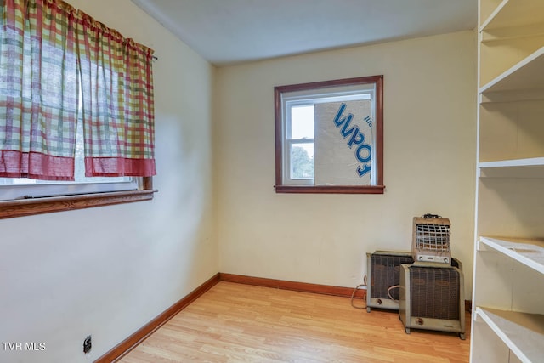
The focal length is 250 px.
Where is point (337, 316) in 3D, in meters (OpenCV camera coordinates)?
(0.54, 1.13, 2.05)

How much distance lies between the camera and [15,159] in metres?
1.08

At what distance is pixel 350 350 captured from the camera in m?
1.65

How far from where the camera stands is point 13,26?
106 cm

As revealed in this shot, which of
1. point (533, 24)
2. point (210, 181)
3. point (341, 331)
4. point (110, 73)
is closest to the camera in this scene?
point (533, 24)

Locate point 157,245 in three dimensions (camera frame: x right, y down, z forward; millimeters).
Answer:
(-899, 501, 1931)

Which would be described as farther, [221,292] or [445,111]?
[221,292]

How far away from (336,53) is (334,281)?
87.1 inches

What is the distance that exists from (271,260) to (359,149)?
146 cm

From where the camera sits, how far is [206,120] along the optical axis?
2586mm

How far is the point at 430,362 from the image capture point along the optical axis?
1.54 meters

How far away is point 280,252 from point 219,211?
32.4 inches

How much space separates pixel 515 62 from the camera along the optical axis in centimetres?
101

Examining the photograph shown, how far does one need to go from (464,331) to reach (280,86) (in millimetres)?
2537

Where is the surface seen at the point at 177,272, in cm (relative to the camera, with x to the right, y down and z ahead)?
(-83, 80, 215)

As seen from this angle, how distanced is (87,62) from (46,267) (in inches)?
43.6

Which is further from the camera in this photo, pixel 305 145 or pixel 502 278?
pixel 305 145

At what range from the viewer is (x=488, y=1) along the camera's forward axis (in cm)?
103

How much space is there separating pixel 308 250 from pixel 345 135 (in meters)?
1.20

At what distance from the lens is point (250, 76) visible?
8.63 ft

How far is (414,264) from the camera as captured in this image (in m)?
1.90

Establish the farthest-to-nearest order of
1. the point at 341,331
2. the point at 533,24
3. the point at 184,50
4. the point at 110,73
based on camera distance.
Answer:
the point at 184,50 → the point at 341,331 → the point at 110,73 → the point at 533,24

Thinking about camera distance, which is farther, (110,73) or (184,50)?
(184,50)
